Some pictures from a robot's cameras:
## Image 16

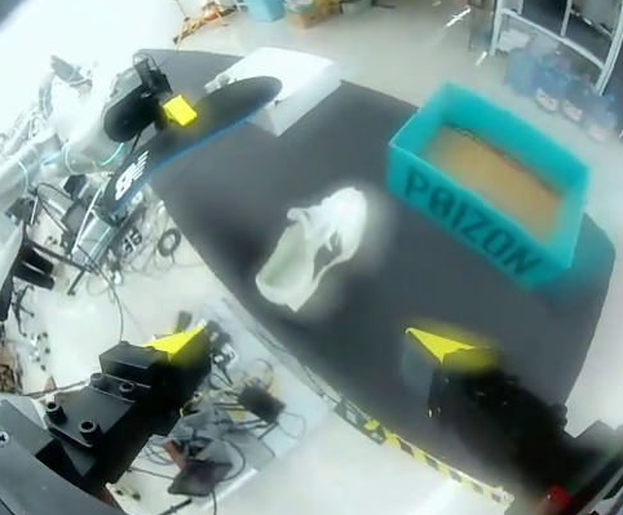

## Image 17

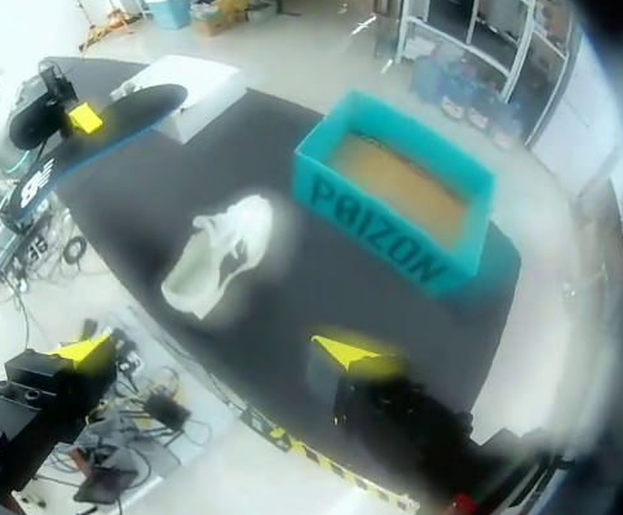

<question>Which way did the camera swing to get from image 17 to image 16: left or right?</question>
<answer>left</answer>
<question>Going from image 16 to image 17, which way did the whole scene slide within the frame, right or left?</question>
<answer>left</answer>
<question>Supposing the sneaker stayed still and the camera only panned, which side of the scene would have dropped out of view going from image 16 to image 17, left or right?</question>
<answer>left</answer>
